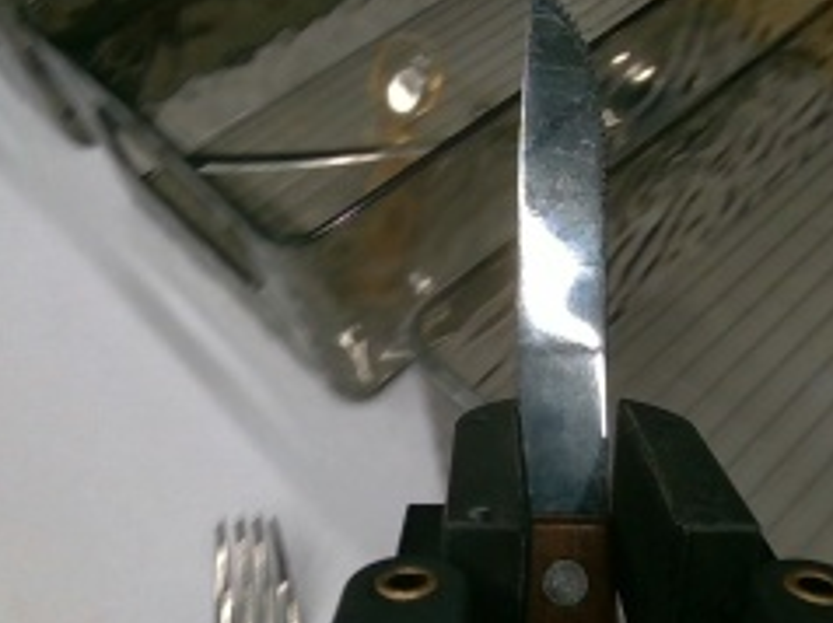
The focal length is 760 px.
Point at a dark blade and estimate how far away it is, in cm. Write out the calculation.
Pixel: (558, 302)
Opposite edges: (520, 251), (600, 249)
Apparent span = √((600 − 520)² + (251 − 249)²) = 80 px
Actual span ≈ 1.1 cm
Depth = focal length × actual span ÷ apparent span = 760 × 1.1 ÷ 80 = 10.5 cm
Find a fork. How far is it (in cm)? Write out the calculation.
Pixel: (257, 607)
Opposite edges: (215, 609), (299, 613)
Apparent span = √((299 − 215)² + (613 − 609)²) = 84 px
Actual span ≈ 2.4 cm
Depth = focal length × actual span ÷ apparent span = 760 × 2.4 ÷ 84 = 21.7 cm
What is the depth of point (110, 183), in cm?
31.0
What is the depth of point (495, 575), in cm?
7.3
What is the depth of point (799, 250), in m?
0.27
